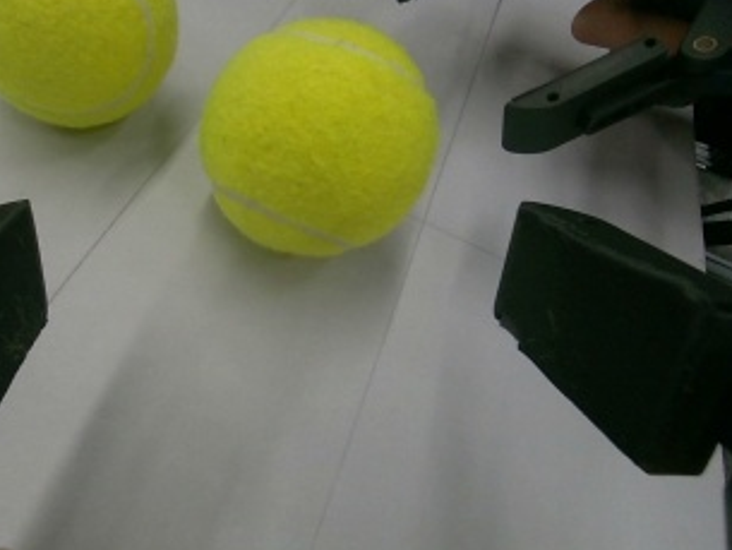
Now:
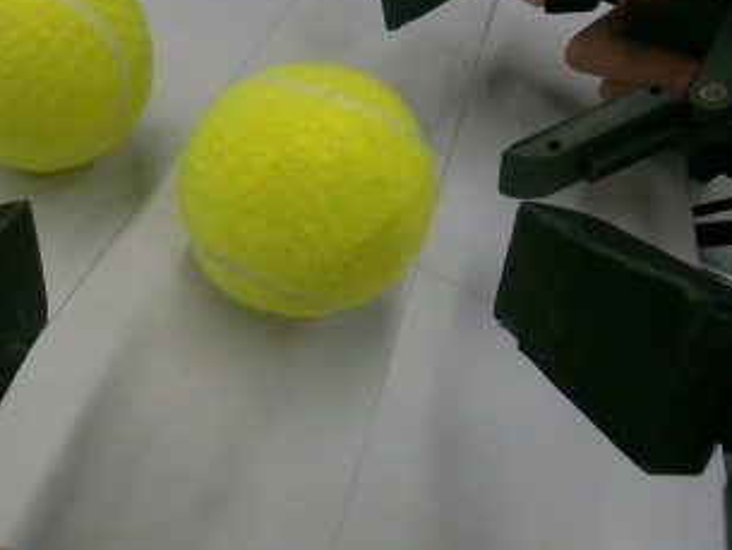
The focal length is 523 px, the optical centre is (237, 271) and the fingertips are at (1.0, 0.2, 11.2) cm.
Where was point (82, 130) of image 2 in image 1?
[114, 85]
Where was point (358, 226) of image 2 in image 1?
[365, 161]
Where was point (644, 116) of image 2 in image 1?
[639, 67]
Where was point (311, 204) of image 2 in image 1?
[321, 139]
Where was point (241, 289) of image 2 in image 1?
[257, 227]
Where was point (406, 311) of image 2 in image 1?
[413, 262]
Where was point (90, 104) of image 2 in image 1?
[121, 59]
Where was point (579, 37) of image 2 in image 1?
[585, 9]
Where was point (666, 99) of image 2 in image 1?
[660, 51]
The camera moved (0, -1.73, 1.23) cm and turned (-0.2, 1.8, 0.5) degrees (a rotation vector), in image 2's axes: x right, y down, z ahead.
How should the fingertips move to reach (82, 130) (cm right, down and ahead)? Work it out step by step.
Same point in image 1: (114, 85)
Lens distortion: small
Corrected for the turn = (114, 85) rotated by (0.2, -1.8, -0.5) degrees = (95, 83)
Parallax in y = 83 - 130 = -47 px
Pixels from centre = 83 - 271 = -188 px
Depth = (focal length * move down - pixels from centre * move ahead) / parallax = (523 * (-1.73) - (-188) * 1.23) / (-47) = (-904.79 - (-231.24)) / (-47) = -673.55 / (-47) = 14.3 cm
Right of the camera = (x - centre x) * depth / focal length = (82 - 237) * 14.3 / 523 = -4.2 cm
Down from the camera = (y - centre y) * depth / focal length = (130 - 271) * 14.3 / 523 = -3.9 cm
Offset = (right, down, depth) - fingertips = (-4.2, -3.9, 14.3) - (1.0, 0.2, 11.2) = (-5.2, -4.1, 3.1) cm
Would the fingertips close on that exact spot? no
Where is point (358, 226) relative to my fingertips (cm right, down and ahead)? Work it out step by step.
Same point in image 1: (365, 161)
Lens distortion: small
Corrected for the turn = (365, 161) rotated by (0.2, -1.8, -0.5) degrees = (347, 159)
Parallax in y = 159 - 226 = -67 px
Pixels from centre = 159 - 271 = -112 px
Depth = (focal length * move down - pixels from centre * move ahead) / parallax = (523 * (-1.73) - (-112) * 1.23) / (-67) = (-904.79 - (-137.76)) / (-67) = -767.03 / (-67) = 11.4 cm
Right of the camera = (x - centre x) * depth / focal length = (358 - 237) * 11.4 / 523 = 2.6 cm
Down from the camera = (y - centre y) * depth / focal length = (226 - 271) * 11.4 / 523 = -1.0 cm
Offset = (right, down, depth) - fingertips = (2.6, -1.0, 11.4) - (1.0, 0.2, 11.2) = (1.6, -1.2, 0.2) cm
Would the fingertips close on that exact spot? maybe
